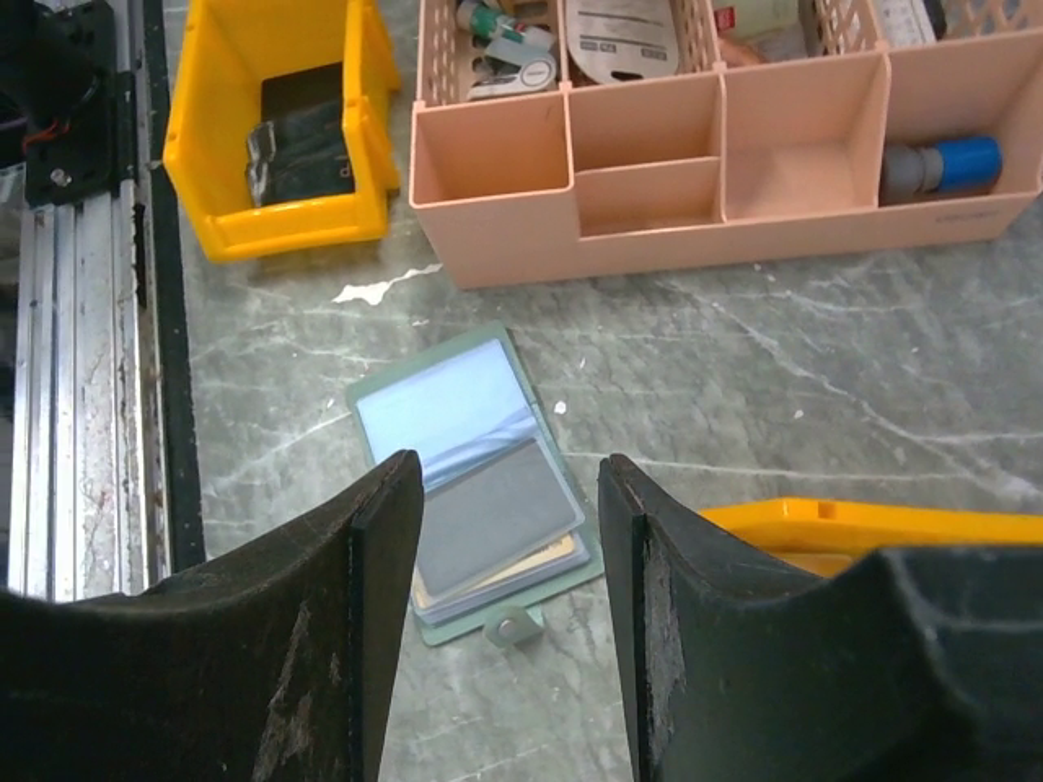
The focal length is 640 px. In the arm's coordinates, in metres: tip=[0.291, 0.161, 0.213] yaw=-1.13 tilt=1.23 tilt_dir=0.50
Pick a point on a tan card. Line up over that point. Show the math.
Tan card: at (489, 579)
Spot straight below the gripper: (581, 545)
Error right in the picture ≈ -0.047 m
Error up in the picture ≈ -0.016 m
Picture right, in the arm's axes = (cos(yaw), sin(yaw)) = (cos(-1.13), sin(-1.13)) = (0.427, -0.904)
Picture up, in the arm's axes = (-sin(yaw), cos(yaw)) = (0.904, 0.427)
Move = error right × picture right + error up × picture up = -0.047 × (0.427, -0.904) + (-0.016) × (0.904, 0.427) = (-0.035, 0.036) m
New position = tip + move = (0.291, 0.161) + (-0.035, 0.036) = (0.256, 0.197) m
Distance to move = √((-0.035)² + 0.036²) = 0.050 m
Already lined up (within 0.02 m)? 0.050 ≥ 0.02, so no
